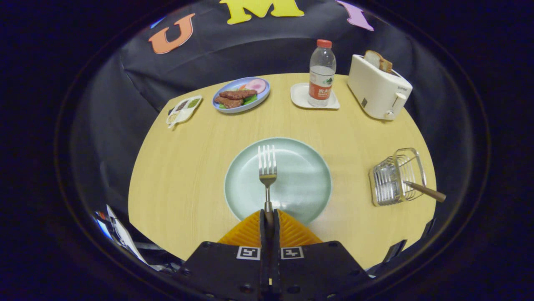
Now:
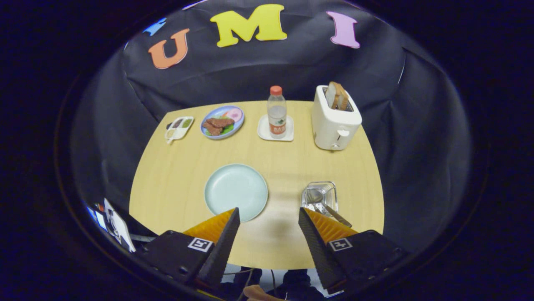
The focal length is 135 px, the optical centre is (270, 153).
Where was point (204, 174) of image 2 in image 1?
[222, 159]
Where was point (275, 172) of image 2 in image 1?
[331, 148]
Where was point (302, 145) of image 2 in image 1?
[351, 114]
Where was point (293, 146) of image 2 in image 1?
[341, 115]
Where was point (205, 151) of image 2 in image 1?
[221, 129]
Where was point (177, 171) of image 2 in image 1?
[182, 160]
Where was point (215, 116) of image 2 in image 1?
[231, 89]
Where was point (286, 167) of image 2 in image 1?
[342, 139]
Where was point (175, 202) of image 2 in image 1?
[179, 206]
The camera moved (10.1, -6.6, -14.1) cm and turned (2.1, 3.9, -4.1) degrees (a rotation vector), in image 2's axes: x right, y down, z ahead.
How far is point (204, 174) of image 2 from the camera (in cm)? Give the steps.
In image 1: (222, 159)
Lens distortion: too large to triangulate
Depth by eye ≈ 43.4 cm
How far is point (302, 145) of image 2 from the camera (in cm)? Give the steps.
In image 1: (351, 114)
Lens distortion: too large to triangulate
Depth by eye ≈ 48.2 cm
